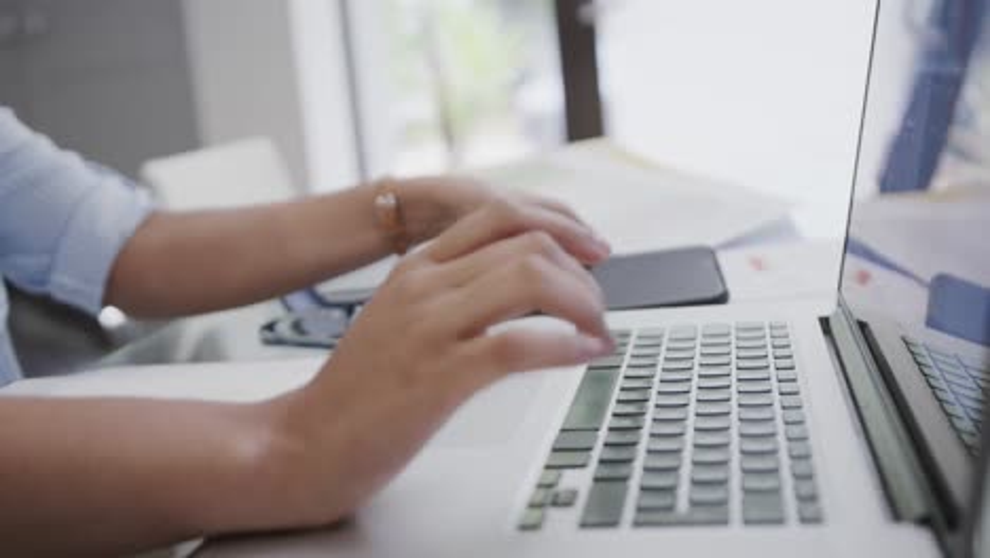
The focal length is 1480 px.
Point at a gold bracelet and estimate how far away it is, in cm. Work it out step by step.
Pixel: (392, 214)
Edges: (381, 178), (402, 254)
Apparent span = sqrt((402 - 381)**2 + (254 - 178)**2) = 79 px
Real span ~ 5.0 cm
Depth = focal length * real span / apparent span = 1480 * 5.0 / 79 = 93.7 cm
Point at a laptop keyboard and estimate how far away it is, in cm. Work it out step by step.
Pixel: (684, 434)
Edges: (542, 470), (802, 404)
Apparent span = sqrt((802 - 542)**2 + (470 - 404)**2) = 268 px
Real span ~ 11.0 cm
Depth = focal length * real span / apparent span = 1480 * 11.0 / 268 = 60.7 cm
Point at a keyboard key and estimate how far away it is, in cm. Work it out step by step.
Pixel: (684, 518)
Edges: (633, 521), (726, 514)
Apparent span = sqrt((726 - 633)**2 + (521 - 514)**2) = 93 px
Real span ~ 3.5 cm
Depth = focal length * real span / apparent span = 1480 * 3.5 / 93 = 55.7 cm
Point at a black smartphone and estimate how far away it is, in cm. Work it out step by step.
Pixel: (663, 280)
Edges: (599, 282), (722, 277)
Apparent span = sqrt((722 - 599)**2 + (282 - 277)**2) = 123 px
Real span ~ 7.4 cm
Depth = focal length * real span / apparent span = 1480 * 7.4 / 123 = 89.0 cm
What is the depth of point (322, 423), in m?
0.58
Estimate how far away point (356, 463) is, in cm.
57.3
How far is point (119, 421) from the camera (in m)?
0.60
